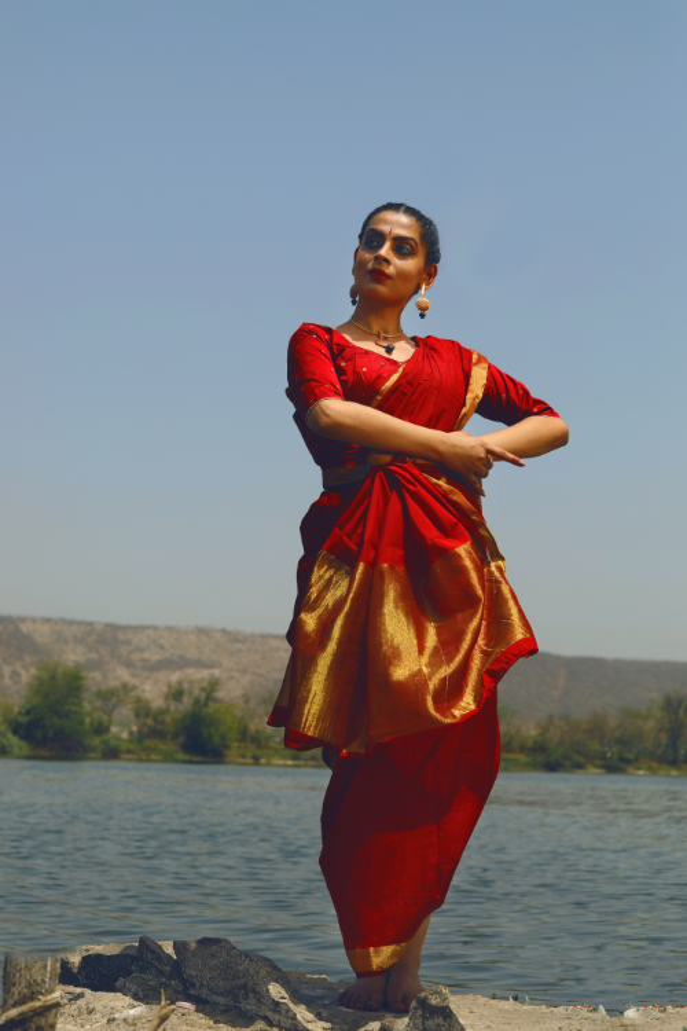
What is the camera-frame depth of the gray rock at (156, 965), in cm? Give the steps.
Edges: (140, 936), (181, 988)
True size parallel to the image plane ~ 24.7 cm
Size in pixels = sqrt((181 - 140)**2 + (988 - 936)**2) = 66 px
Focal length ~ 960 px
Depth = focal length * true size / size in pixels = 960 * 24.7 / 66 = 359.3 cm
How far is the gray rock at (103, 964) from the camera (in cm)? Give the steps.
Edges: (60, 964), (136, 964)
True size parallel to the image plane ~ 28.7 cm
Size in pixels = 136 - 60 = 76 px
Depth = focal length * true size / size in pixels = 960 * 28.7 / 76 = 362.5 cm
